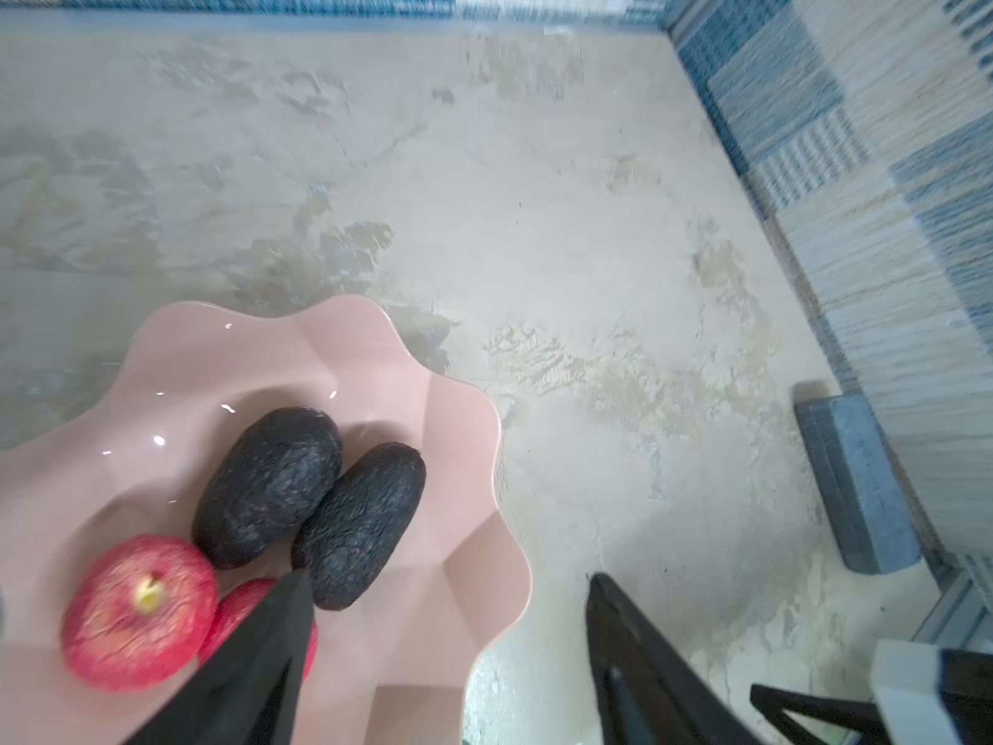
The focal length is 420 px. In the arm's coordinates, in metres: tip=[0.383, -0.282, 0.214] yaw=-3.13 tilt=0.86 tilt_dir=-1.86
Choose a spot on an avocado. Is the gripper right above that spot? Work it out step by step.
Avocado: pixel (346, 539)
Spot straight below the gripper: (355, 555)
Offset right in the picture ≈ -0.005 m
Offset up in the picture ≈ 0.008 m
Picture right, in the arm's axes = (cos(yaw), sin(yaw)) = (cos(-3.13), sin(-3.13)) = (-1.000, -0.012)
Picture up, in the arm's axes = (-sin(yaw), cos(yaw)) = (0.012, -1.000)
Move = offset right × picture right + offset up × picture up = -0.005 × (-1.000, -0.012) + 0.008 × (0.012, -1.000) = (0.005, -0.008) m
New position = tip + move = (0.383, -0.282) + (0.005, -0.008) = (0.388, -0.290) m
Distance to move = √(0.005² + (-0.008)²) = 0.009 m
Lined up (within 0.02 m)? 0.009 < 0.02, so yes
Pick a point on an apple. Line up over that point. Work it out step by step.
Apple: pixel (139, 614)
Spot straight below the gripper: (355, 555)
Offset right in the picture ≈ -0.087 m
Offset up in the picture ≈ -0.017 m
Picture right, in the arm's axes = (cos(yaw), sin(yaw)) = (cos(-3.13), sin(-3.13)) = (-1.000, -0.012)
Picture up, in the arm's axes = (-sin(yaw), cos(yaw)) = (0.012, -1.000)
Move = offset right × picture right + offset up × picture up = -0.087 × (-1.000, -0.012) + (-0.017) × (0.012, -1.000) = (0.087, 0.018) m
New position = tip + move = (0.383, -0.282) + (0.087, 0.018) = (0.470, -0.264) m
Distance to move = √(0.087² + 0.018²) = 0.089 m
Already lined up (within 0.02 m)? 0.089 ≥ 0.02, so no
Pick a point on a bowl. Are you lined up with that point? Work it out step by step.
Bowl: pixel (110, 477)
Spot straight below the gripper: (355, 555)
Offset right in the picture ≈ -0.122 m
Offset up in the picture ≈ 0.036 m
Picture right, in the arm's axes = (cos(yaw), sin(yaw)) = (cos(-3.13), sin(-3.13)) = (-1.000, -0.012)
Picture up, in the arm's axes = (-sin(yaw), cos(yaw)) = (0.012, -1.000)
Move = offset right × picture right + offset up × picture up = -0.122 × (-1.000, -0.012) + 0.036 × (0.012, -1.000) = (0.122, -0.035) m
New position = tip + move = (0.383, -0.282) + (0.122, -0.035) = (0.505, -0.317) m
Distance to move = √(0.122² + (-0.035)²) = 0.127 m
Lined up (within 0.02 m)? 0.127 ≥ 0.02, so no
